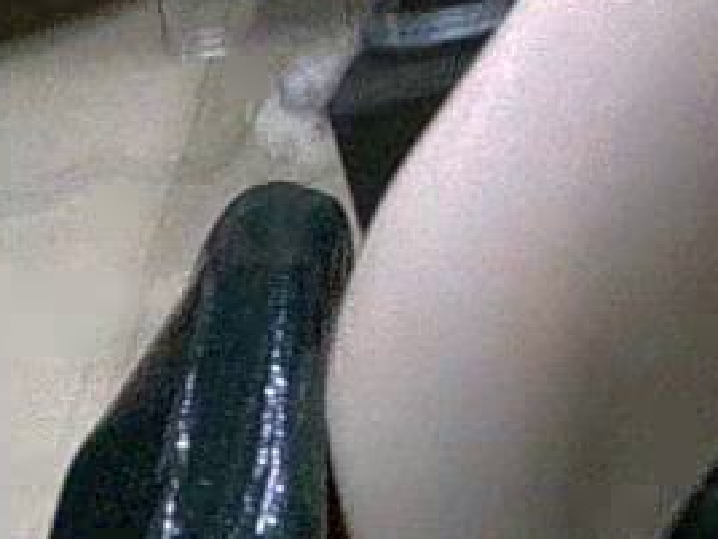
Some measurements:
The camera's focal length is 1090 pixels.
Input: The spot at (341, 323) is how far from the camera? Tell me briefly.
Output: The depth is 7.0 cm.
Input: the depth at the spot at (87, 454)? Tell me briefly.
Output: Depth: 6.8 cm.
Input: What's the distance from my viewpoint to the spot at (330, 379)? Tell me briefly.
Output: 6.8 cm or so.
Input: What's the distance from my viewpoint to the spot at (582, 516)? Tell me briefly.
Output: Maybe 6.4 cm.
